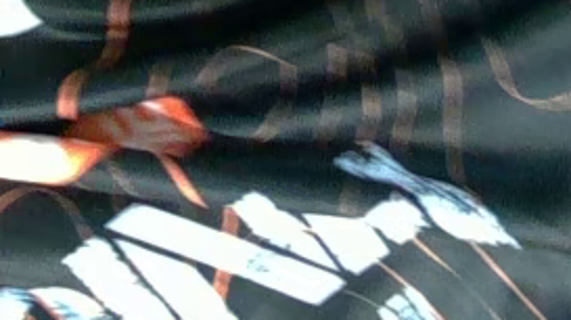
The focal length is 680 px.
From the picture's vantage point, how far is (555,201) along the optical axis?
18.0 cm

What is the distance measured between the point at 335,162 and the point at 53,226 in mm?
77

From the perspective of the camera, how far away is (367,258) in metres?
0.178

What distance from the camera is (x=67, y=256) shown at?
17.8cm

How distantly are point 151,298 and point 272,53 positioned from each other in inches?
2.86

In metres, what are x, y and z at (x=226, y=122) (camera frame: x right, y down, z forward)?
(-0.016, -0.010, 0.180)

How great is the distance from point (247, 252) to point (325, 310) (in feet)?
0.086

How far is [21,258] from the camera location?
0.585ft

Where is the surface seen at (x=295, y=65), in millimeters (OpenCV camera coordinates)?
(2, -24, 177)

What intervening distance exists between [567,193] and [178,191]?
0.101 meters

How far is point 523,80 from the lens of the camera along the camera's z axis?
17.5 centimetres

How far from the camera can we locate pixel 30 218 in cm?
17.7

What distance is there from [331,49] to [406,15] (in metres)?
0.020

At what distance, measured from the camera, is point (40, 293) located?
0.592 feet

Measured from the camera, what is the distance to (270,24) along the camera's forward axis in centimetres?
17.5

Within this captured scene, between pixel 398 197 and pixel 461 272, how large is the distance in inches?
1.03

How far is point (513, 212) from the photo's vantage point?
18.1 cm

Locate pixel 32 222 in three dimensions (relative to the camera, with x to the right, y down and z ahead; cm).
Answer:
(-6.8, 1.7, 17.7)
